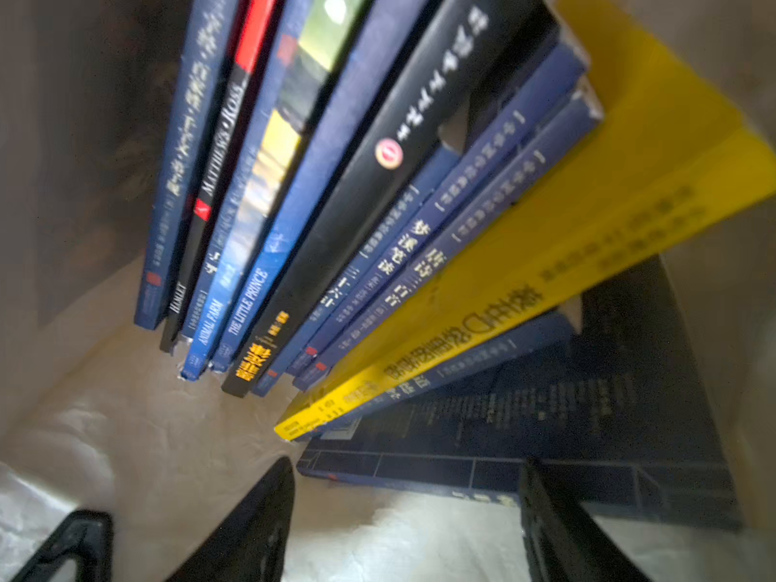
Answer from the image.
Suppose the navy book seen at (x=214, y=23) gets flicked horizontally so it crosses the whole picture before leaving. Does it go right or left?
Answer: right
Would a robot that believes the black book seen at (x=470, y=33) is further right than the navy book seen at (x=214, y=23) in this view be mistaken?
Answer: no
